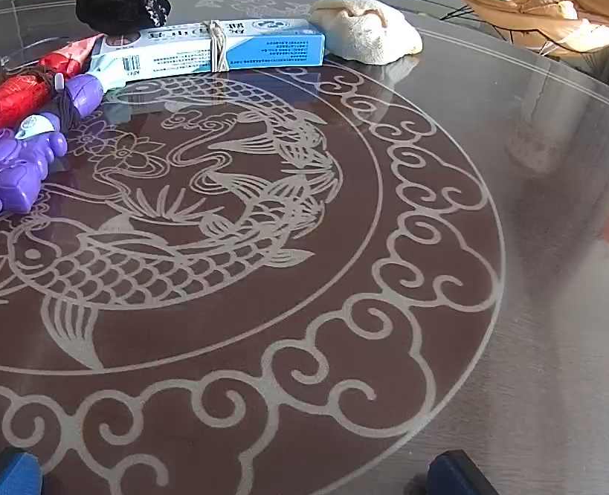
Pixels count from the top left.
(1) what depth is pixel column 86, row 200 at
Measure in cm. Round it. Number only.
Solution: 17
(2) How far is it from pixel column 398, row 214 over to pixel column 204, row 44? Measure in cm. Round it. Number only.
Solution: 16
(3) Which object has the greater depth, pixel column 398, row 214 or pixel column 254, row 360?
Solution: pixel column 398, row 214
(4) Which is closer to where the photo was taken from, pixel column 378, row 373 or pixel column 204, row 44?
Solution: pixel column 378, row 373
